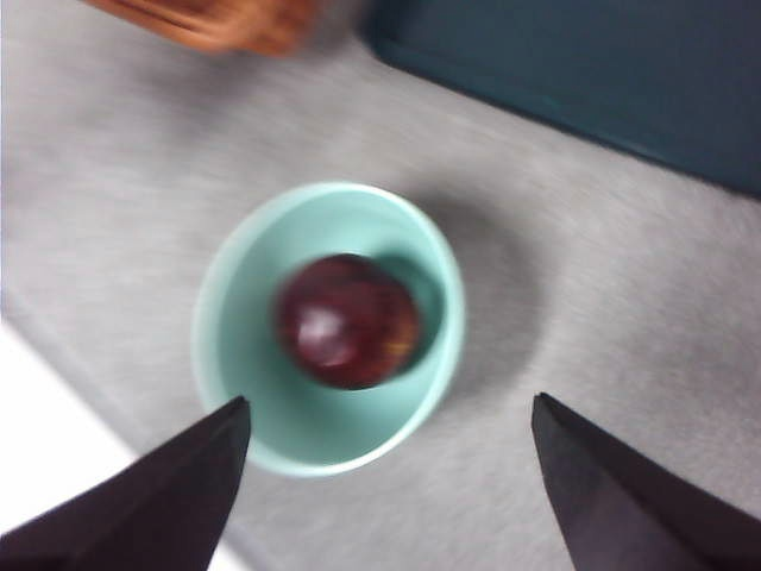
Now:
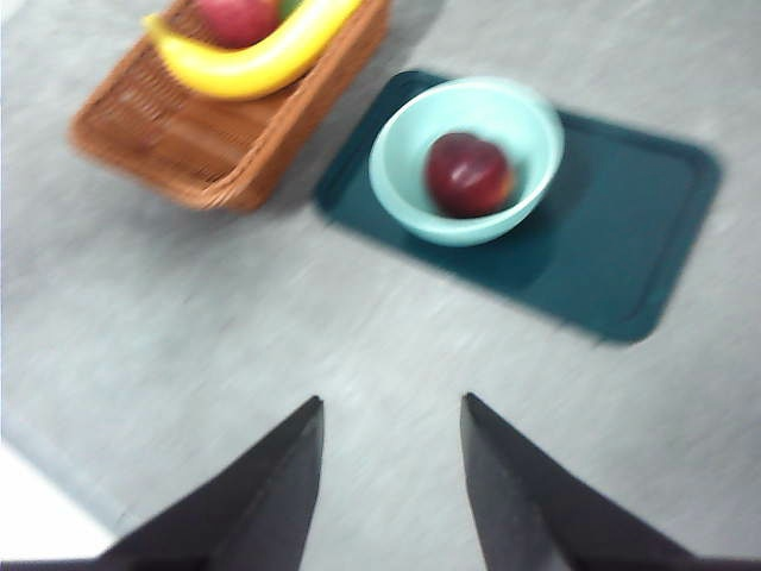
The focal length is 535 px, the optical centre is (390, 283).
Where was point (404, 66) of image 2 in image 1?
out of view
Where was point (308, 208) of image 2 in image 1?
[356, 45]
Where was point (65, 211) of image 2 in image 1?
[78, 70]
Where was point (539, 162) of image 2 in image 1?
out of view
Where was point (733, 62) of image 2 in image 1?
out of view
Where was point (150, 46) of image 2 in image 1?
out of view
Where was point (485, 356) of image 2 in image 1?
[609, 247]
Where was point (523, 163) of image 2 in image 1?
out of view
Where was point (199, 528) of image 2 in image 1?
on the gripper
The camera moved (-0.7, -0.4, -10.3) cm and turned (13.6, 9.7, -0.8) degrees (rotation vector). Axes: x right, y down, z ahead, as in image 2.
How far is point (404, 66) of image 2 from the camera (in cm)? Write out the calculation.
In image 1: out of view, so can't triangulate
Depth by eye ≈ 48.0 cm
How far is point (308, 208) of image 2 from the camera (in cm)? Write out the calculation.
In image 1: (356, 45)
Lens distortion: small
Corrected for the turn = (356, 45) rotated by (-13.6, -9.7, 0.8) degrees = (271, 180)
Parallax in x = 271 − 308 = -37 px
Pixels from centre = 271 − 390 = -119 px
Depth = (focal length × move right − pixels from centre × move ahead) / parallax = (535 × (-0.7) − (-119) × (-10.3)) / (-37) = (-374.5 − 1225.7) / (-37) = -1600.2 / (-37) = 43.2 cm
